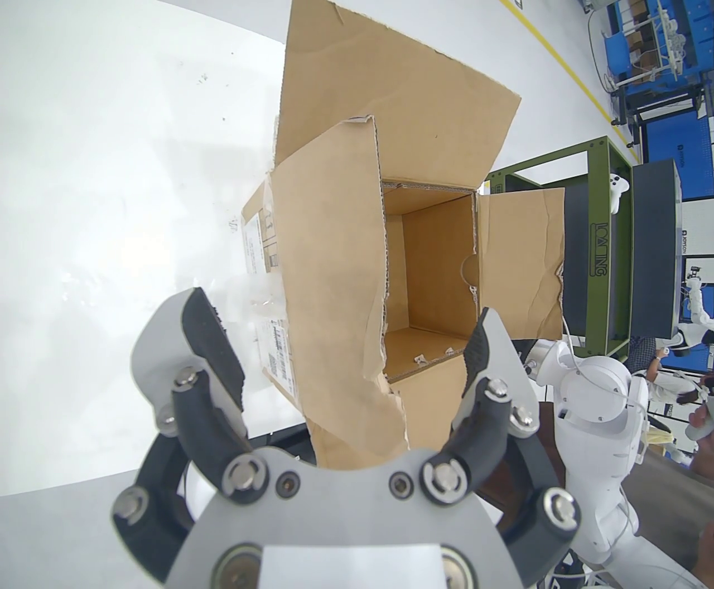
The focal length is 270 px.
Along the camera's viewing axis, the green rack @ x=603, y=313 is 77.6 centimetres out.
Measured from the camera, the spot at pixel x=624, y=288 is 92.2 centimetres away.
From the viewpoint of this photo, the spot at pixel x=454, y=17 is 157.0 centimetres away.
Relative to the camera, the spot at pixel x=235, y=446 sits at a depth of 6.5 centimetres.
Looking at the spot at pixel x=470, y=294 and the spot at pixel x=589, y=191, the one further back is the spot at pixel x=589, y=191.
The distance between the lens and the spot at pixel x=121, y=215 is 29.8 centimetres.
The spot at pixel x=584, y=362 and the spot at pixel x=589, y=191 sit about 72.7 centimetres from each other.
